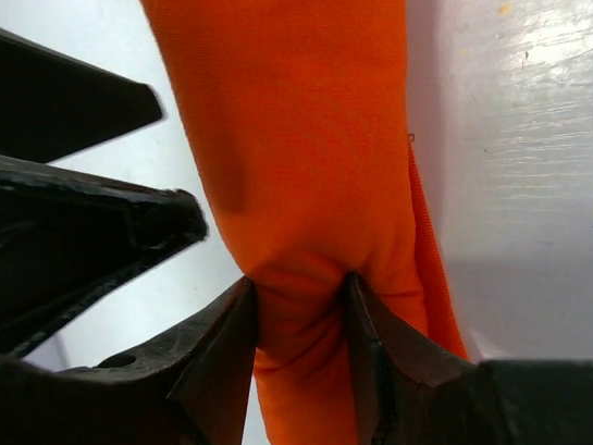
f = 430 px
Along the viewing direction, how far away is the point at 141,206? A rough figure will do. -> Around 10 centimeters.
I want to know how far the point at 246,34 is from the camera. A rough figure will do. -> Looks like 11 centimeters.
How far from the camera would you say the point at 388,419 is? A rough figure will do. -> 6 centimeters.
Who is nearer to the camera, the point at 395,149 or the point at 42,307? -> The point at 42,307 is in front.
